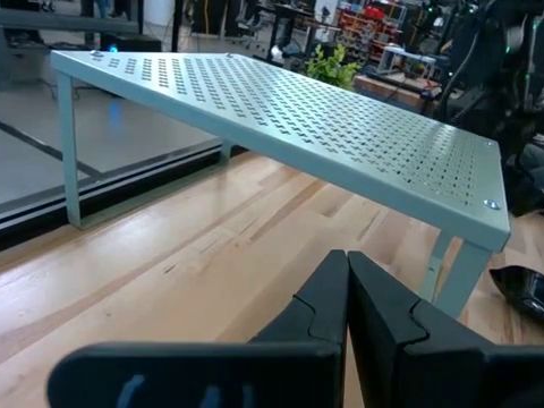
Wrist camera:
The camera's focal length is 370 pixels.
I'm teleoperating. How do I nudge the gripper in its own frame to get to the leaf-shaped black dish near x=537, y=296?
9.0 inches right, then 6.7 inches down, then 9.6 inches forward
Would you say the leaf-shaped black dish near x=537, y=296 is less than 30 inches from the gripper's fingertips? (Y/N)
Y
